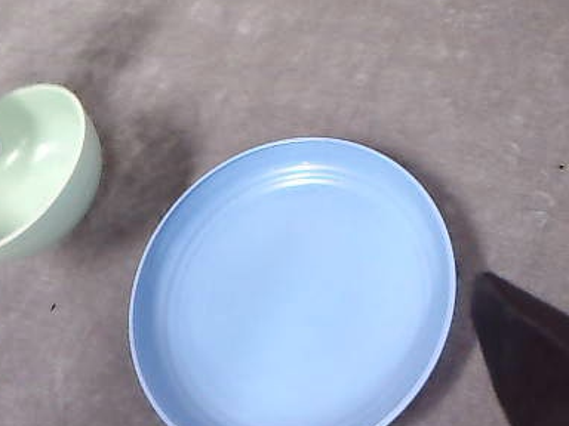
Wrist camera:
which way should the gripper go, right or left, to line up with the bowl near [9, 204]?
left
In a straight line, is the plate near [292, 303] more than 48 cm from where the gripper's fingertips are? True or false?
false
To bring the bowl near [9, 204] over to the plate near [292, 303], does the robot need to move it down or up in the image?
down
